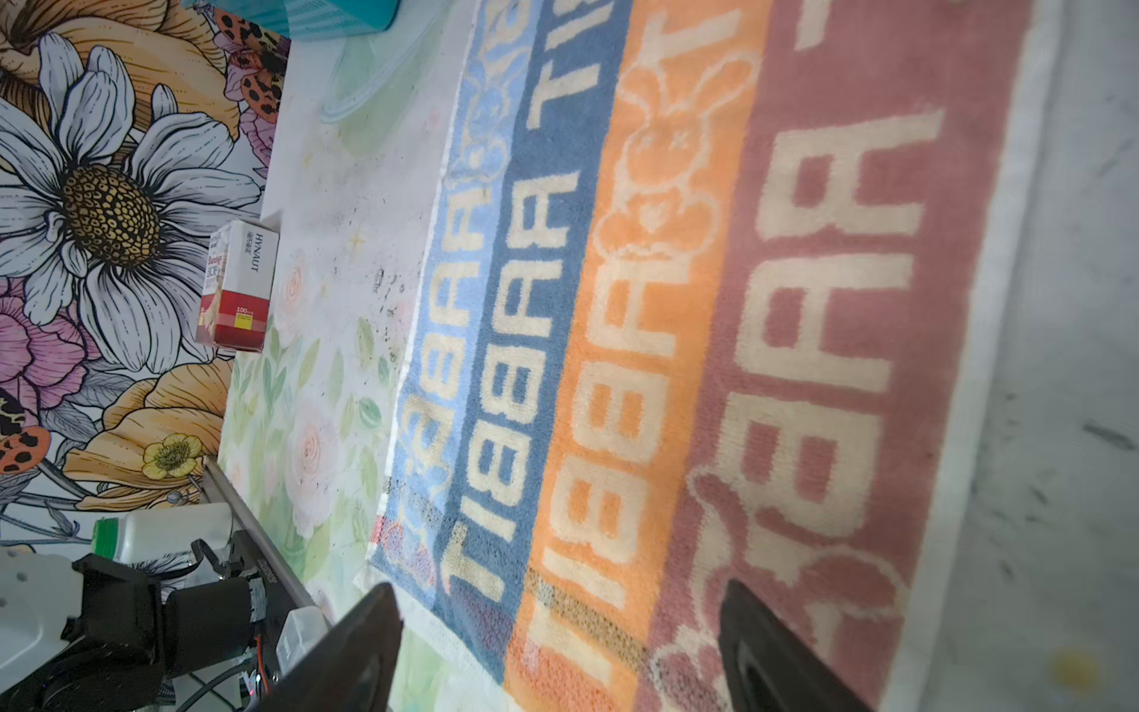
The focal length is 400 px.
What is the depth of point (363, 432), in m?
0.293
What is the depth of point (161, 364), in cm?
52.3
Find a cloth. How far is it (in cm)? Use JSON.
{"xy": [729, 201], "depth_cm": 14.3}
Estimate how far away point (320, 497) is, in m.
0.329
